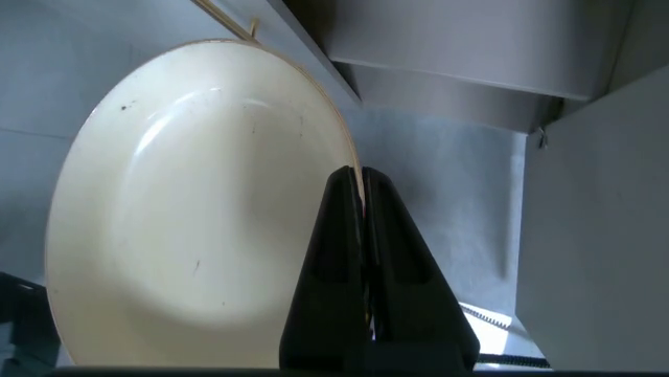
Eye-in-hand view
Operator: What's farther from the viewpoint: point (x=374, y=74) or the shallow cream plate near (x=198, y=195)?
Robot: point (x=374, y=74)
Operator: which is nearer, point (x=647, y=64) or point (x=106, y=233)
Robot: point (x=106, y=233)
Operator: Which object, point (x=645, y=106) or point (x=462, y=70), has more distance to the camera?
Robot: point (x=462, y=70)
